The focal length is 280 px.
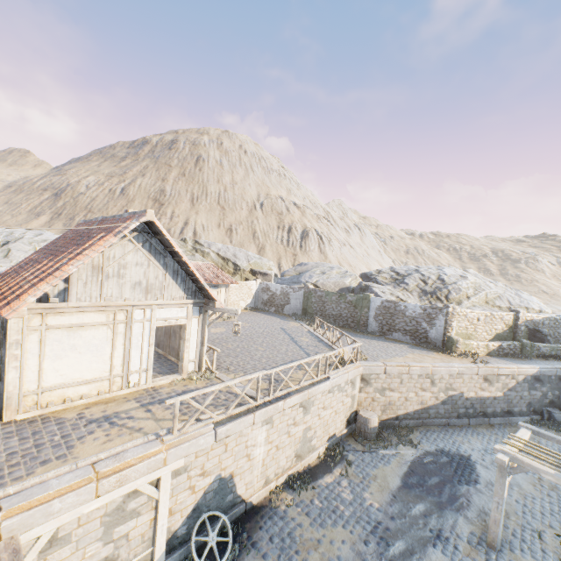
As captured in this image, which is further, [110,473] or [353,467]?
[353,467]

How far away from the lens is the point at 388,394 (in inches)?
592

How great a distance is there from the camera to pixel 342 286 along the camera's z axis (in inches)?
1139

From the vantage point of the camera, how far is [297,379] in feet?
39.3

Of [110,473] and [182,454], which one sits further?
[182,454]

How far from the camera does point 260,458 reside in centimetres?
951

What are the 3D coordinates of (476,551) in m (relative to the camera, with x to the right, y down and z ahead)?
(5.93, 8.21, 8.48)

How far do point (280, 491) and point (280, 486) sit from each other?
341 millimetres

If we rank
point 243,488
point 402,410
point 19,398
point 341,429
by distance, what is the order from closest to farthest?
1. point 19,398
2. point 243,488
3. point 341,429
4. point 402,410

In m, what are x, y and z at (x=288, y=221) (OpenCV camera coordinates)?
(1.91, -13.55, 64.25)

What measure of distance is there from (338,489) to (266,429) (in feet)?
12.6

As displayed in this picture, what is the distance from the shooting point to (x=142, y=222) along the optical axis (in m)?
9.15

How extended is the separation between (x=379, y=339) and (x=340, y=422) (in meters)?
9.23

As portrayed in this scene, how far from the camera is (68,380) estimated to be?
827 cm

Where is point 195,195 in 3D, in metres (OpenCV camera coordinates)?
(-18.97, -18.97, 62.91)

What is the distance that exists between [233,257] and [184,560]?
2784 centimetres

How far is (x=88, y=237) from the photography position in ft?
31.3

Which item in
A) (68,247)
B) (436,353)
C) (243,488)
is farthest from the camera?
(436,353)

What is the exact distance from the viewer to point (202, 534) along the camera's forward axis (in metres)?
7.86

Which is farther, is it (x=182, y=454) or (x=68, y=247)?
(x=68, y=247)

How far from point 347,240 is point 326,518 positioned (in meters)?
67.4

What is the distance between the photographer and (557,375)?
17.6m

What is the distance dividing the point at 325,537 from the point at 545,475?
6461 millimetres
